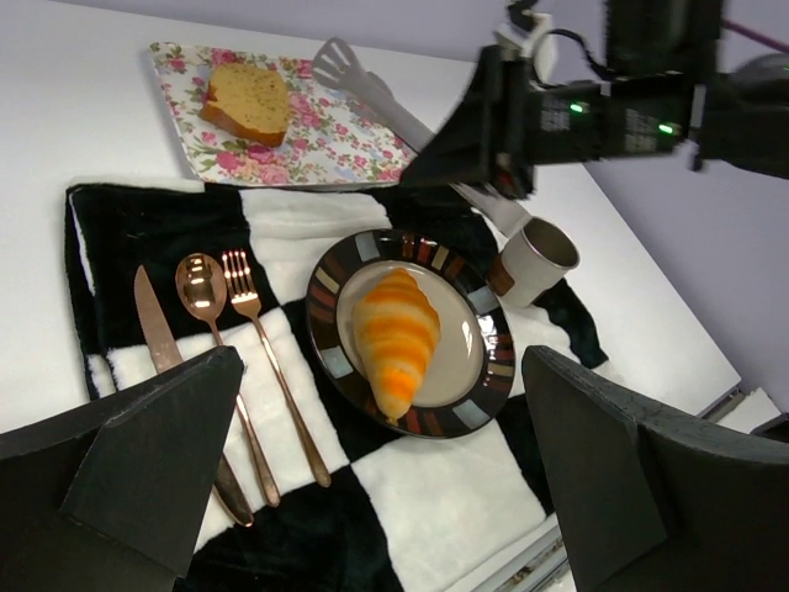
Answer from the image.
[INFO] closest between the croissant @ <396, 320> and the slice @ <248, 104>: The croissant
